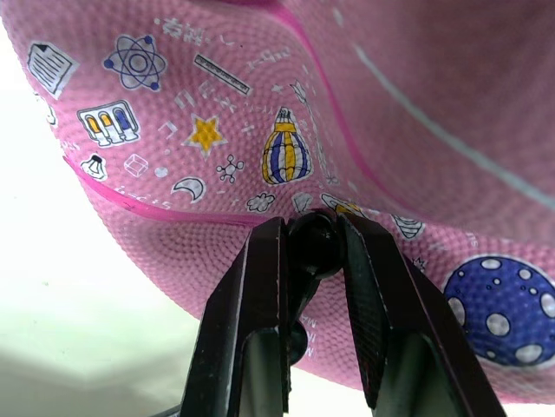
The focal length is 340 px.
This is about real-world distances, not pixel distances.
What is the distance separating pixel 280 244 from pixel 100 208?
51 millimetres

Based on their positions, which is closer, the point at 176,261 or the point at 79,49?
the point at 79,49

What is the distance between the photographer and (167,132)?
8.2 cm

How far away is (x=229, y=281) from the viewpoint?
70 mm

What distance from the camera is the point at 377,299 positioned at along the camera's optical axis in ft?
0.213

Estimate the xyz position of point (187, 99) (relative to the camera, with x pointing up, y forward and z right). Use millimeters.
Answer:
(25, 81, -21)

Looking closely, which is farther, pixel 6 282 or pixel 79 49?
pixel 6 282

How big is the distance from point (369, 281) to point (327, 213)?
0.028 meters

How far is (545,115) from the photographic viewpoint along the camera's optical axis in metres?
0.071

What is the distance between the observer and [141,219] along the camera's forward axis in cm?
9.2

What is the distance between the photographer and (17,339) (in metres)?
0.133

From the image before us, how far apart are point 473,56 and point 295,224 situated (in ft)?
0.191

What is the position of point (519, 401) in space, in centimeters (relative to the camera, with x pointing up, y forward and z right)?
(-4.6, 7.5, 5.6)

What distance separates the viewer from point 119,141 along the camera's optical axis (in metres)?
0.079

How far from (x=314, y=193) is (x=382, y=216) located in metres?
0.021

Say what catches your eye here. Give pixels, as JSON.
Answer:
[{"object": "needle", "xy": [313, 243]}]

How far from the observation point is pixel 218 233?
0.334 ft
